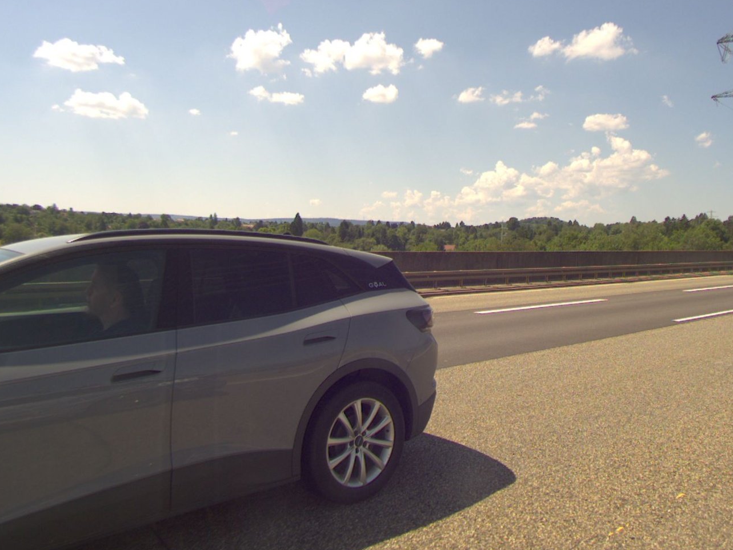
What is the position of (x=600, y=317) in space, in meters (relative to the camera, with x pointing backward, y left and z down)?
(-12.38, -5.21, 0.91)

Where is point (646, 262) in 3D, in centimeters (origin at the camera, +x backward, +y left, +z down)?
(-3074, -1560, -68)

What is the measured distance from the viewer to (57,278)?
287cm

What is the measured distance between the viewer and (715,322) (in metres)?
11.6

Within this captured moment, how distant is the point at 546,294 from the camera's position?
19022 mm

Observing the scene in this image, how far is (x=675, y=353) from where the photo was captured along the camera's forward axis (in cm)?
818

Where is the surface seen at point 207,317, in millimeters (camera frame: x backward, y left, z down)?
(-3294, 897, 228)

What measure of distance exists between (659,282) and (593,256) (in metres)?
3.70

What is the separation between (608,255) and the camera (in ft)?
92.9

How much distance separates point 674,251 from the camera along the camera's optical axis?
32.7 meters

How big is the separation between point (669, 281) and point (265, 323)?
25620 mm

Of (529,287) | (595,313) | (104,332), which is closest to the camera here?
(104,332)

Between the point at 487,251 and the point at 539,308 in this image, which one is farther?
the point at 487,251

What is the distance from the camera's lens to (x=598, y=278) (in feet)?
84.7

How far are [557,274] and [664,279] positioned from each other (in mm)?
5850

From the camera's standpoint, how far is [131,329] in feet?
13.8

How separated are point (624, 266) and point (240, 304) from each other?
89.9 ft

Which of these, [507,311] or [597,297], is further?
[597,297]

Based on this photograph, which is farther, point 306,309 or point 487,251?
point 487,251

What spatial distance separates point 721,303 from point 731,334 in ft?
19.8

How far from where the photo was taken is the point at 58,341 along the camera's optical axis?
3965 millimetres

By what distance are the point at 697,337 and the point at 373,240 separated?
8.10 meters

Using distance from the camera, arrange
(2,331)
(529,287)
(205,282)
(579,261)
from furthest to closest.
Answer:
(579,261), (529,287), (205,282), (2,331)
